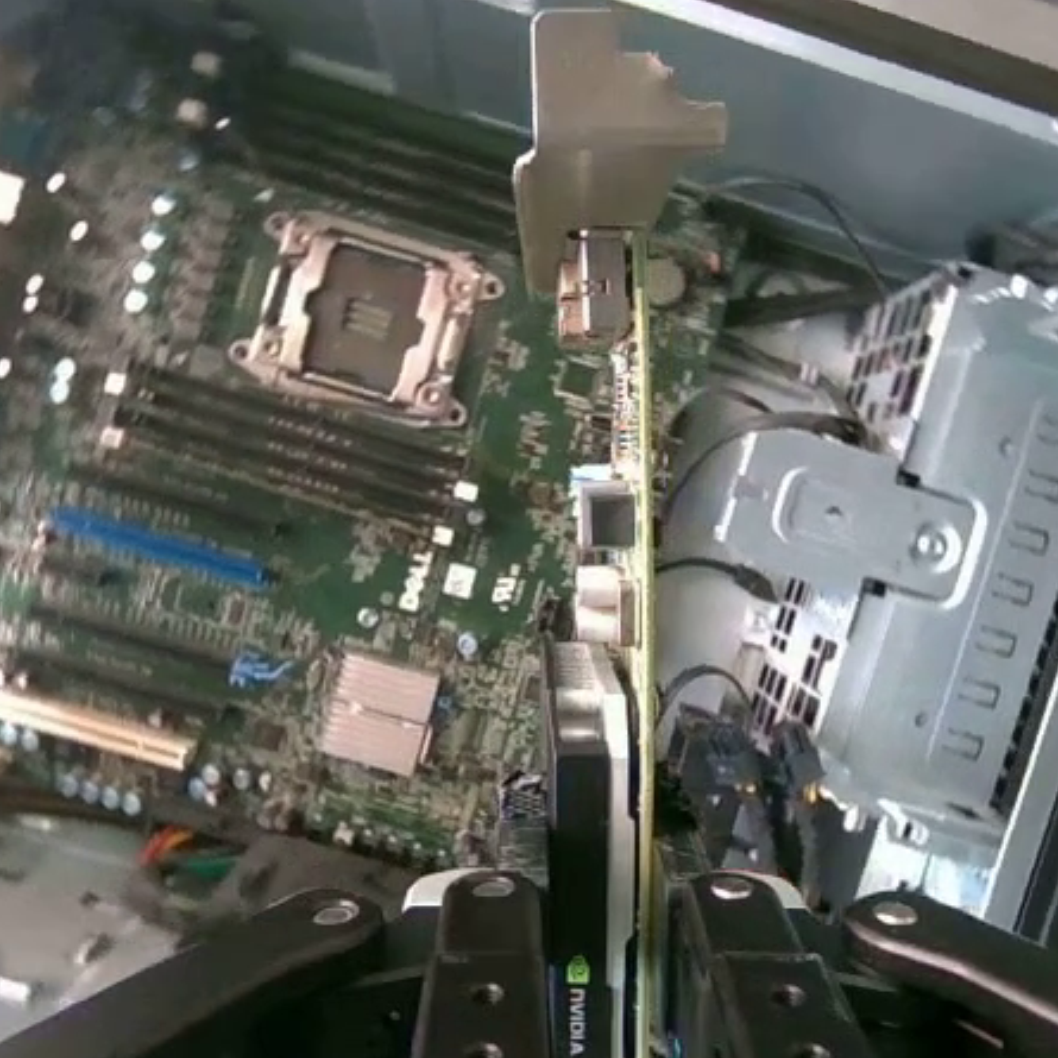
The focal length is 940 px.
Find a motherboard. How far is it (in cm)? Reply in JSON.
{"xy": [260, 586], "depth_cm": 39.6}
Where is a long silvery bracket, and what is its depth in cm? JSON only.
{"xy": [614, 127], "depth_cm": 12.5}
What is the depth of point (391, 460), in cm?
39.4
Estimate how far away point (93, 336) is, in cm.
39.0
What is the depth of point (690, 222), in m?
0.397
